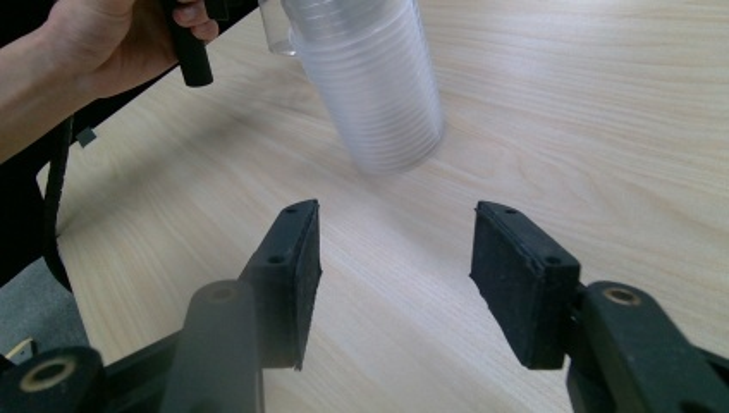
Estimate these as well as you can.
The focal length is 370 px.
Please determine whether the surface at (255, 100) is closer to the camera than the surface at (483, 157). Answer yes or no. no
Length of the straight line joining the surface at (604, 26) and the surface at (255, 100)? 30.0 centimetres
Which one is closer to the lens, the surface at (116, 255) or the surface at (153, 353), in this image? the surface at (153, 353)
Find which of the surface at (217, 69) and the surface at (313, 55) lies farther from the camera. the surface at (217, 69)
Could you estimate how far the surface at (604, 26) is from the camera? 26.2 centimetres
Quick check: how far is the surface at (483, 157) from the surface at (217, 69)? 36.9 centimetres
